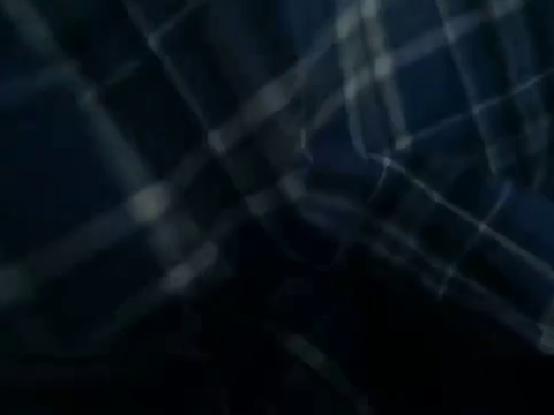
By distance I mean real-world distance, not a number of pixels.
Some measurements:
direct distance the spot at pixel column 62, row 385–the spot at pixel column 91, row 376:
0.003 meters
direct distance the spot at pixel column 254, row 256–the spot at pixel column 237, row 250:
0.006 meters
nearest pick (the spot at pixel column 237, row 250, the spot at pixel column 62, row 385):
the spot at pixel column 62, row 385
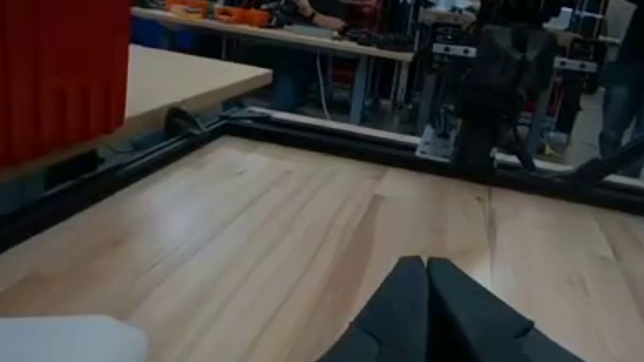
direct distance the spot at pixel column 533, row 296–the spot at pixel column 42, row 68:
0.508 meters
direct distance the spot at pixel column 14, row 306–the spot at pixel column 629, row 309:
0.512 meters
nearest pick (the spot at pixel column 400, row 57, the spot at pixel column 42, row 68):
the spot at pixel column 42, row 68
